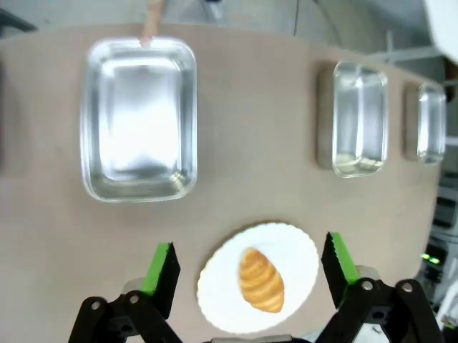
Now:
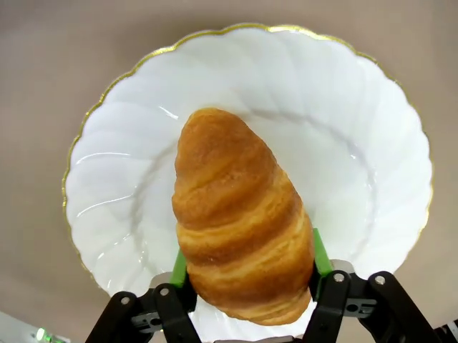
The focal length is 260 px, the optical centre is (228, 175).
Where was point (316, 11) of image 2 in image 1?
[260, 206]
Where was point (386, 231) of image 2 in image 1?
[303, 261]
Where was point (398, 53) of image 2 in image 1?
[289, 205]
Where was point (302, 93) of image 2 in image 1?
[261, 233]
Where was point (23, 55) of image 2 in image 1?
[163, 240]
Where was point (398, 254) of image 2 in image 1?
[313, 268]
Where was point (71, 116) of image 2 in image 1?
[189, 258]
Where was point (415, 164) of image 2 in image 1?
[304, 237]
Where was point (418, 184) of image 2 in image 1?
[308, 242]
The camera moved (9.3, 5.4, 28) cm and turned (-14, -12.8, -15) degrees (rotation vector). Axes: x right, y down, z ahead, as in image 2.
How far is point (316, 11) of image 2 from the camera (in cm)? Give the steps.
In image 1: (260, 206)
Lens distortion: too large to triangulate
Depth by eye ≈ 10.1 cm
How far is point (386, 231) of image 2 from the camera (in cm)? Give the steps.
In image 1: (303, 261)
Lens distortion: too large to triangulate
Depth by eye ≈ 14.9 cm
